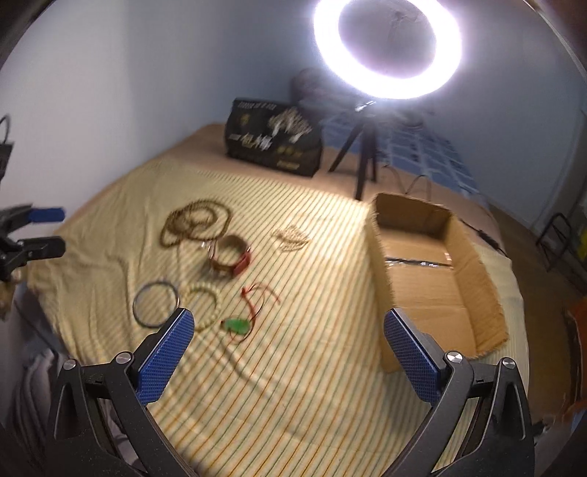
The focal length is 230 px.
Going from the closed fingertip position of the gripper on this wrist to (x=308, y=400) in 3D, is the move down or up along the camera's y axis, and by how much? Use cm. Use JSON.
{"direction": "down", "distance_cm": 11.7}

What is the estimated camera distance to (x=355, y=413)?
0.17m

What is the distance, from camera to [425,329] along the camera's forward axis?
232mm

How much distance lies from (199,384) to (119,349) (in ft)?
0.38

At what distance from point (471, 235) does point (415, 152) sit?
52.5 centimetres

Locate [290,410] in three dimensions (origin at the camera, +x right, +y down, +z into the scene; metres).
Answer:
(0.002, 0.160, 0.175)

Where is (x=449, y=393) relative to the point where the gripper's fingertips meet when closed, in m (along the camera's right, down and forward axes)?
(0.048, 0.009, -0.086)

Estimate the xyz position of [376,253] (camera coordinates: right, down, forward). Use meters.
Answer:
(0.111, 0.012, 0.271)

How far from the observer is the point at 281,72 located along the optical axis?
35.64 inches

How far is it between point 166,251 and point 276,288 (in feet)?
0.57

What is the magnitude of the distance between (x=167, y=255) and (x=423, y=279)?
379 millimetres

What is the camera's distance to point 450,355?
0.06 metres

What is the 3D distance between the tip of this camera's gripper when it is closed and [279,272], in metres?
0.16

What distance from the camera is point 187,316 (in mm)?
98

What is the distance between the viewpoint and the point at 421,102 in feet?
2.64

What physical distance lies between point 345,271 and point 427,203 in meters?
0.20

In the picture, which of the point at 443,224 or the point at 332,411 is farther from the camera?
the point at 443,224

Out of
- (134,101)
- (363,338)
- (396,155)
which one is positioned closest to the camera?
(363,338)

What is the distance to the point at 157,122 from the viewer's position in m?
0.50

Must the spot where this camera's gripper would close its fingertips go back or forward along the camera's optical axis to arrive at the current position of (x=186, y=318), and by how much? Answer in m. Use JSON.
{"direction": "back", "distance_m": 0.032}

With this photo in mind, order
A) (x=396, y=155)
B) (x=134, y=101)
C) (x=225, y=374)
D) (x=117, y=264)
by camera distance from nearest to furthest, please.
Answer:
(x=225, y=374), (x=117, y=264), (x=134, y=101), (x=396, y=155)

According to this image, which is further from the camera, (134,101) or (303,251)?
(134,101)

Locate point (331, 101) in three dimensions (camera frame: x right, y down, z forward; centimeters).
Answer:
(22.5, -75.6, 101.2)

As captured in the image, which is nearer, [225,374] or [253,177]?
[225,374]

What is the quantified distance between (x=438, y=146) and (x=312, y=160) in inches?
39.09

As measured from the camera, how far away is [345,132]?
0.80 metres

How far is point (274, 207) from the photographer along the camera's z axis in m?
0.39
